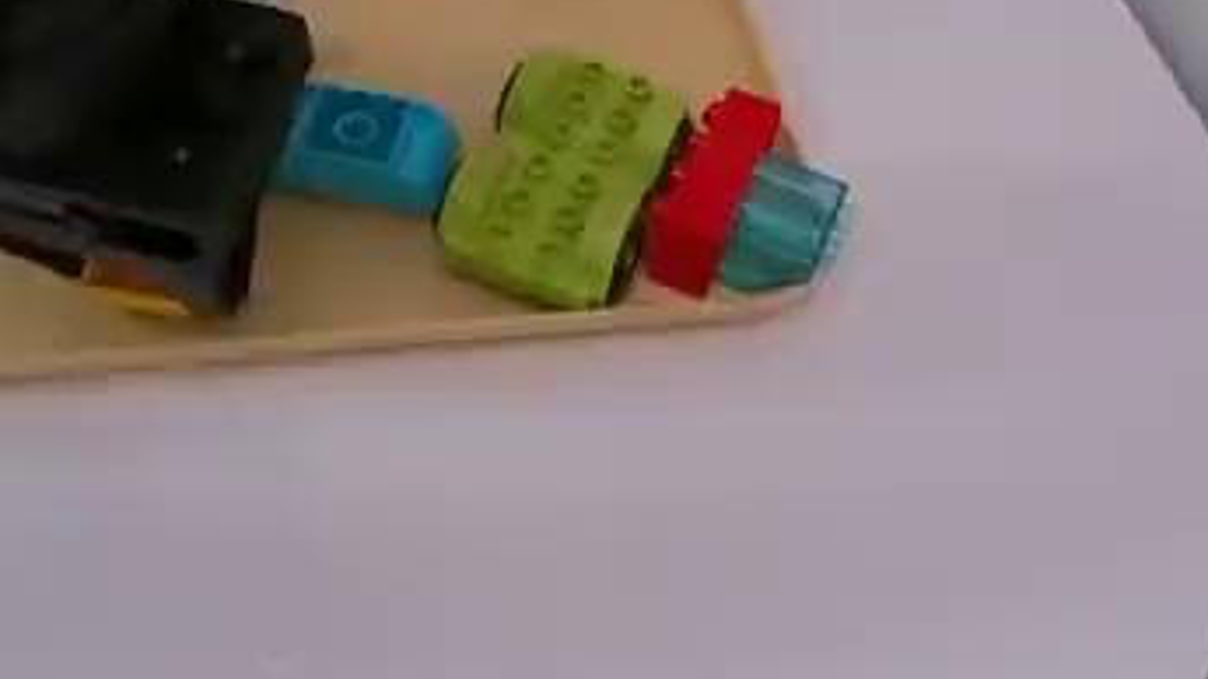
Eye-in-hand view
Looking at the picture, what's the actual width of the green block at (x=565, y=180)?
6 centimetres

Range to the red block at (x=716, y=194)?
42 centimetres

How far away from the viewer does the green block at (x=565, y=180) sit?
44 centimetres

